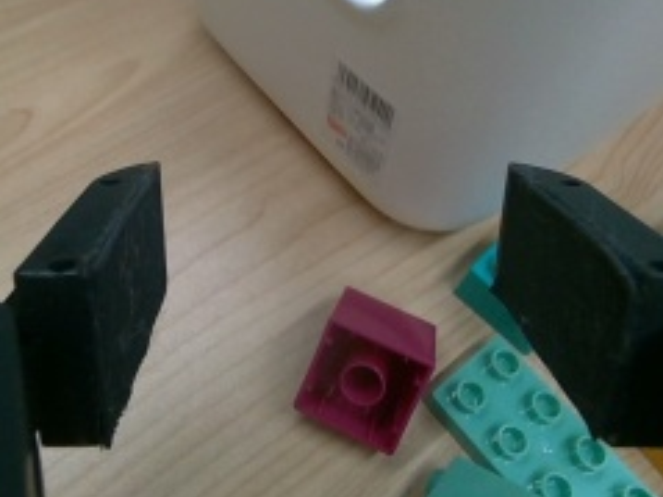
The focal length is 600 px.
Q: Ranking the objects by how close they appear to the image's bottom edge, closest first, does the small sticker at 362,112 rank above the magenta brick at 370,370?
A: No
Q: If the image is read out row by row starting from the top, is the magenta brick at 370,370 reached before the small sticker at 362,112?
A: No
